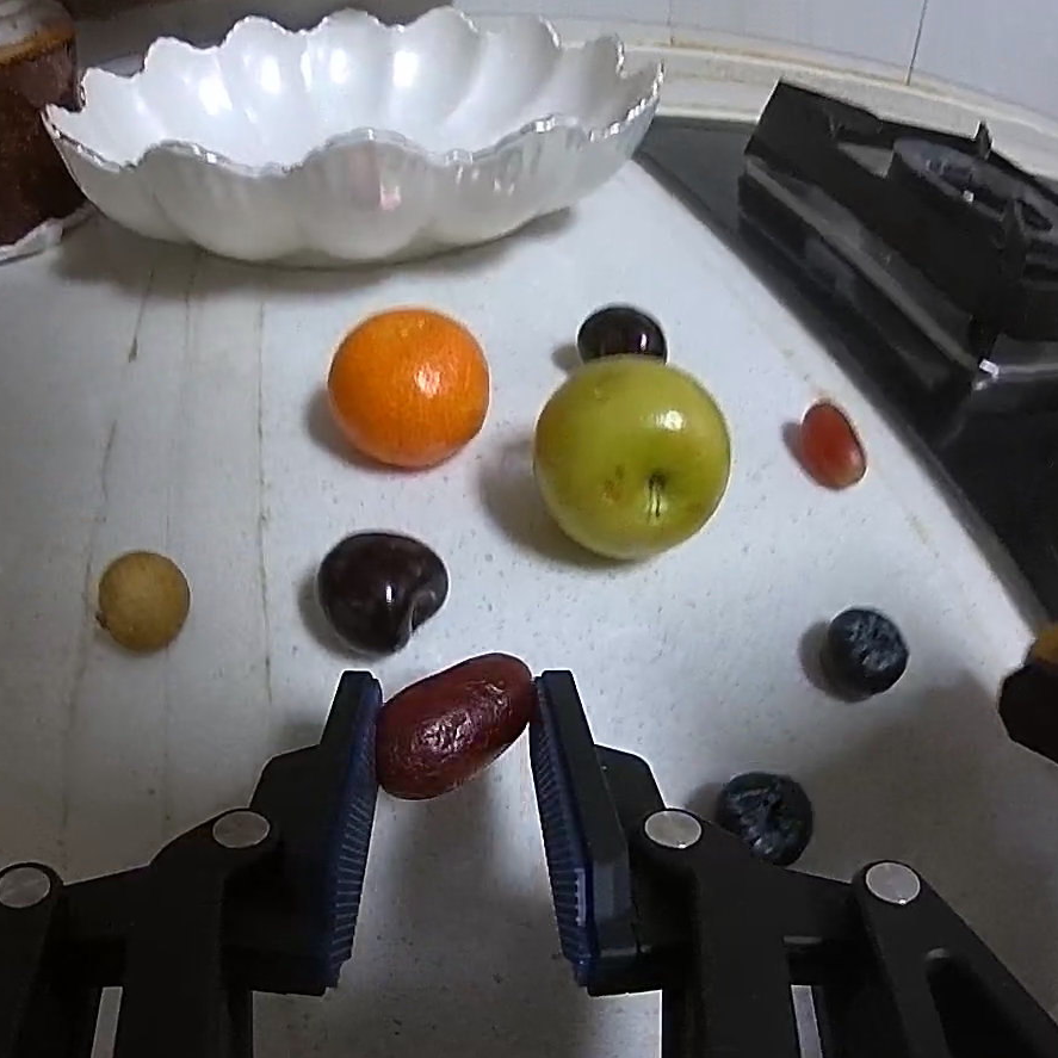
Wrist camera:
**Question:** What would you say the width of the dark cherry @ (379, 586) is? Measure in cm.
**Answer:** Roughly 2.7 cm

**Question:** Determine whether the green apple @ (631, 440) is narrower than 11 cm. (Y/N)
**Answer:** Y

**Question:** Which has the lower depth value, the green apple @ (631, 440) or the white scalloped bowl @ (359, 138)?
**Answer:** The green apple

